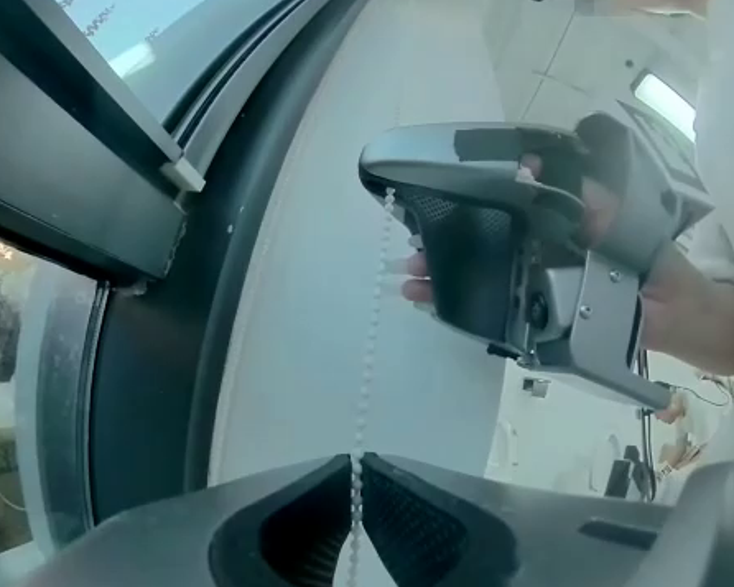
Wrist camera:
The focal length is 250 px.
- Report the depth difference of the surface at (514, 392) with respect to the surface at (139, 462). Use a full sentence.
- The surface at (514, 392) is farther from the camera than the surface at (139, 462) by 1393 millimeters.
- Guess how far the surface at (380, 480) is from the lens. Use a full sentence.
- In this image, the depth of the surface at (380, 480) is roughly 78 millimeters.
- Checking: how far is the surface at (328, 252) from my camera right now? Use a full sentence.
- The distance from the camera to the surface at (328, 252) is 211 millimeters.
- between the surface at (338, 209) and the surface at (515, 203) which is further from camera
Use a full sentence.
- Comparing the surface at (515, 203) and the surface at (338, 209), the more distant object is the surface at (338, 209).
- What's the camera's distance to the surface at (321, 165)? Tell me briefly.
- The surface at (321, 165) sits 238 millimeters from the camera.
